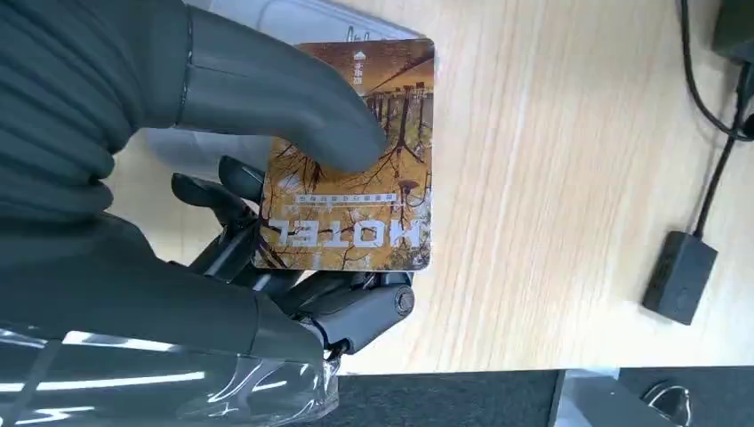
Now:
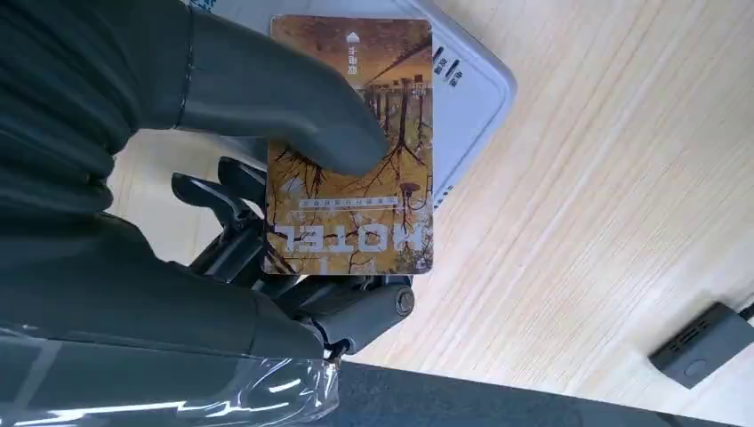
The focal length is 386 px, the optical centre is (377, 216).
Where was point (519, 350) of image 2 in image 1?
[525, 323]
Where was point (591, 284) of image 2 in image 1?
[562, 236]
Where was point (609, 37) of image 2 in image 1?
[492, 18]
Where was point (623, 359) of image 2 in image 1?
[621, 313]
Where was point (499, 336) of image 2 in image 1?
[501, 311]
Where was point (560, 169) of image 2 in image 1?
[496, 130]
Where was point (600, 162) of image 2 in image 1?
[524, 119]
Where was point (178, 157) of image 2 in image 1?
[158, 176]
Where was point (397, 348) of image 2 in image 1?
[409, 347]
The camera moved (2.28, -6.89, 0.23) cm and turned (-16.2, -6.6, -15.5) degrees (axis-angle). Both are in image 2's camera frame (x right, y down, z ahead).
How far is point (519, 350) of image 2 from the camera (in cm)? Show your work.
In image 1: (525, 323)
Lens distortion: small
Without the rotation = (525, 323) rotated by (16.2, 6.6, 15.5) degrees = (549, 256)
Shift in y = 256 - 350 = -94 px
Pixels from centre = 256 - 216 = 40 px
Depth = (focal length × move down - pixels from centre × move ahead) / shift = (386 × (-6.89) - 40 × 0.23) / (-94) = (-2659.54 - 9.2) / (-94) = -2668.74 / (-94) = 28.4 cm
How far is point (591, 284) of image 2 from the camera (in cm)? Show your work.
In image 1: (562, 236)
Lens distortion: small
Without the rotation = (562, 236) rotated by (16.2, 6.6, 15.5) degrees = (623, 184)
Shift in y = 184 - 284 = -100 px
Pixels from centre = 184 - 216 = -32 px
Depth = (focal length × move down - pixels from centre × move ahead) / shift = (386 × (-6.89) - (-32) × 0.23) / (-100) = (-2659.54 - (-7.36)) / (-100) = -2652.18 / (-100) = 26.5 cm
